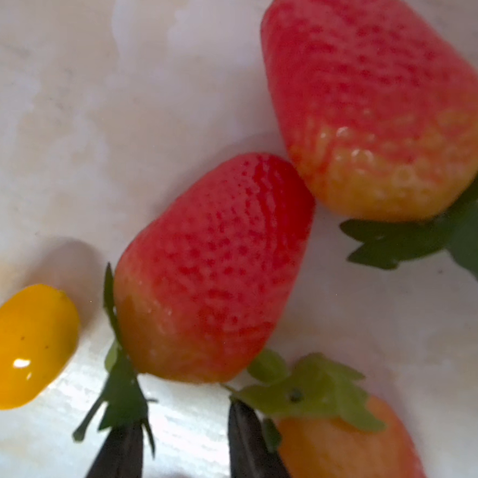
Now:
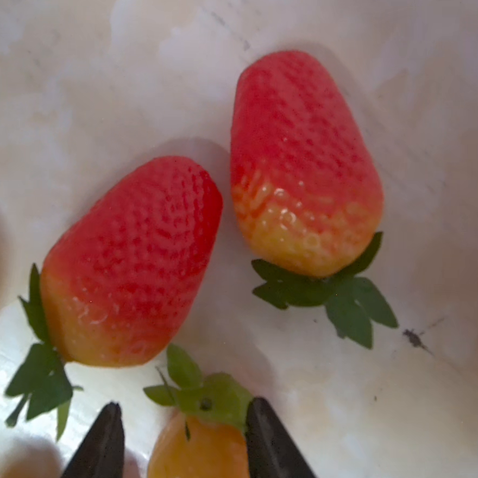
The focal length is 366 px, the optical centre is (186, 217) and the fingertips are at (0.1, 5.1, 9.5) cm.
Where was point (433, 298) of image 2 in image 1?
out of view
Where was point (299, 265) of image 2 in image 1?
[398, 211]
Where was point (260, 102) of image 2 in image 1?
[290, 40]
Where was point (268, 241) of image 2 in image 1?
[348, 195]
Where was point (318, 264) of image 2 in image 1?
[422, 201]
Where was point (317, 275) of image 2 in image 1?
[426, 215]
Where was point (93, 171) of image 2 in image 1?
[144, 190]
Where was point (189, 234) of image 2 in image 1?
[270, 226]
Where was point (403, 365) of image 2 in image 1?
out of view
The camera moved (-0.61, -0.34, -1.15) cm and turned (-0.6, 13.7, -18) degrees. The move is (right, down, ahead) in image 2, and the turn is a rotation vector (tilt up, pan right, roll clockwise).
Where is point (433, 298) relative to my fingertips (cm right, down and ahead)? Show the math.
In image 1: out of view, so can't triangulate
Depth by eye ≈ 13.4 cm
Right of the camera ≈ 9.1 cm
Down from the camera ≈ 2.8 cm
From the fingertips = (right, down, depth) - fingertips = (9.1, 2.8, 13.4) - (0.1, 5.1, 9.5) = (9.0, -2.3, 3.9) cm
If I closed now, would that point be between the fingertips? no
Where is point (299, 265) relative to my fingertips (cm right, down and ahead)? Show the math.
In image 1: (398, 211)
Lens distortion: small, but non-square pixels can throw off triangulation
Depth by eye ≈ 10.5 cm
Right of the camera = (x - centre x) * depth / focal length = (299 - 186) * 10.5 / 366 = 3.2 cm
Down from the camera = (y - centre y) * depth / focal length = (265 - 217) * 10.5 / 366 = 1.4 cm
From the fingertips = (right, down, depth) - fingertips = (3.2, 1.4, 10.5) - (0.1, 5.1, 9.5) = (3.1, -3.7, 1.0) cm
If I closed now, would that point be between the fingertips? no
